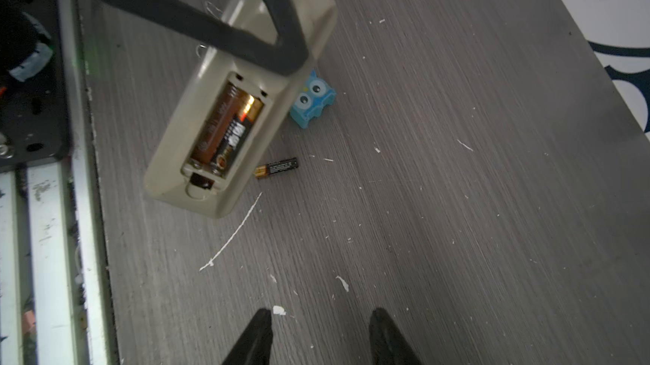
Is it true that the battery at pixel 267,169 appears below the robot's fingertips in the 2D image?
no
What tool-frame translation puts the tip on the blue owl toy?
left 0.1 inches, then up 1.6 inches, then forward 8.2 inches
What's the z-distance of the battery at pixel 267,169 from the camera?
9.5 inches
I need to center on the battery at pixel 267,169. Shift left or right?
left
